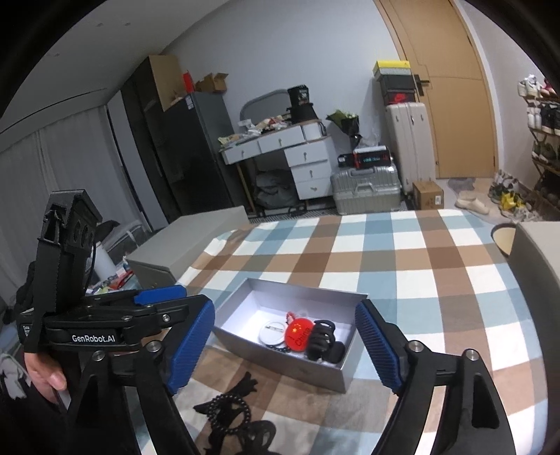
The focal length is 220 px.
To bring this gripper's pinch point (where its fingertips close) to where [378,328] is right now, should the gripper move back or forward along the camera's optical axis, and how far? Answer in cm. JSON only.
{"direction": "back", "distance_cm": 4.1}

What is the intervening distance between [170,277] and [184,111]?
6.268 ft

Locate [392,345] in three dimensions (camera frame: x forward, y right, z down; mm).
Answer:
(75, 44, 42)

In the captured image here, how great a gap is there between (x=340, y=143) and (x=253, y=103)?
96.7cm

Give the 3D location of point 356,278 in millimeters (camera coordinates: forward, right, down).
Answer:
(339, 116, 57)

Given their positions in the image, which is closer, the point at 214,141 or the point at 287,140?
the point at 287,140

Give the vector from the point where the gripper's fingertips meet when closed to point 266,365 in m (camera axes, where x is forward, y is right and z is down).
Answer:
(0.101, -0.025, 0.110)

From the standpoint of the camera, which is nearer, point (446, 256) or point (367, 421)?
point (367, 421)

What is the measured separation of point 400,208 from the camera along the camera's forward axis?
1331mm

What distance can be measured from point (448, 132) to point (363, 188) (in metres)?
1.201

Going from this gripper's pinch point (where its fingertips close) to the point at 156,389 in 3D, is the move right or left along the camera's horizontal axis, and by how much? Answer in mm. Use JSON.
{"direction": "left", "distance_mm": 45}

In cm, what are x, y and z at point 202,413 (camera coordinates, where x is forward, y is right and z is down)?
(19.1, -10.4, 21.2)

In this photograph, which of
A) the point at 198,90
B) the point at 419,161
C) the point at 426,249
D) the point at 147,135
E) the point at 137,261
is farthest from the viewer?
the point at 147,135

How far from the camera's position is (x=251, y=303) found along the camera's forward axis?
324 mm

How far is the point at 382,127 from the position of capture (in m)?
1.633

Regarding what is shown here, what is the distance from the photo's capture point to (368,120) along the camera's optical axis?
5.394 feet

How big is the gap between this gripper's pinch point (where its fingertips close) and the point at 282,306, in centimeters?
18.7

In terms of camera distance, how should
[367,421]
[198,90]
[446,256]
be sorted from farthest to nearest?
[198,90] > [446,256] > [367,421]

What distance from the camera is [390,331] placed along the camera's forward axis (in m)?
0.084

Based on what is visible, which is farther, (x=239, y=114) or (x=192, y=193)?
(x=192, y=193)

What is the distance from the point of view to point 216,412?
0.177 m

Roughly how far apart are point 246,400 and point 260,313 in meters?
0.147

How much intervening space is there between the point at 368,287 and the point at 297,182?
156.9cm

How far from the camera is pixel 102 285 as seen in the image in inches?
32.21

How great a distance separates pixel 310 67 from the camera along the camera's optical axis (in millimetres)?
1503

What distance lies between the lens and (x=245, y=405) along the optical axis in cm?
19.0

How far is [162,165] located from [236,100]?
115.7cm
